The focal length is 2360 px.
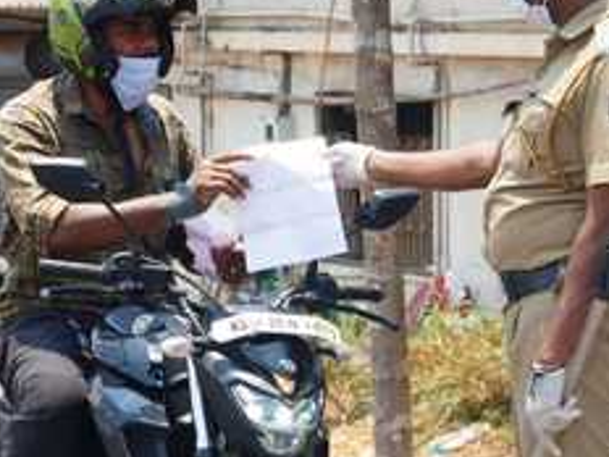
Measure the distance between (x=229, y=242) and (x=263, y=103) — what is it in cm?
1345

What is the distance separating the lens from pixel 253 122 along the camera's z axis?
771 inches

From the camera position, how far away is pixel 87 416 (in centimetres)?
567

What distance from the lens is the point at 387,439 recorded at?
9.80 m

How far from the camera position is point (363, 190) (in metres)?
5.95

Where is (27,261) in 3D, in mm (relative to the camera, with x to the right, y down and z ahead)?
(-690, 83, 5958)

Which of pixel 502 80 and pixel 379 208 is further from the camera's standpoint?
pixel 502 80

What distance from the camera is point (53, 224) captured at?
5760mm

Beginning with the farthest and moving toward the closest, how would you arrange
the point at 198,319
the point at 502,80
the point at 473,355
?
the point at 502,80 → the point at 473,355 → the point at 198,319

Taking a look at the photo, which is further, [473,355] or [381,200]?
[473,355]

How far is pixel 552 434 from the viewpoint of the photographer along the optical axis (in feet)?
16.5

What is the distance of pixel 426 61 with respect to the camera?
1730 cm

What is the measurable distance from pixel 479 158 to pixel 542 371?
75 cm

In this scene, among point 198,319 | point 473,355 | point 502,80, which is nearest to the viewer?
point 198,319

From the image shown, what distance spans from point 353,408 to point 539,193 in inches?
329

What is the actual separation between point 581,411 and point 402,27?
41.1 ft

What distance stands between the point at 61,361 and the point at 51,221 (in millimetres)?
338

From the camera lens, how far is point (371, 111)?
9.69 m

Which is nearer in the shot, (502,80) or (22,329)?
(22,329)

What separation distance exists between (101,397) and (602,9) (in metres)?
1.48

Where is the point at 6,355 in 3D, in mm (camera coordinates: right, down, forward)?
(-737, 316, 5906)

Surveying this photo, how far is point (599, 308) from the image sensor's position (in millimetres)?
4997

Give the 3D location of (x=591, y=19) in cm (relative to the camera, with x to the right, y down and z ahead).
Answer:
(63, -46, 517)
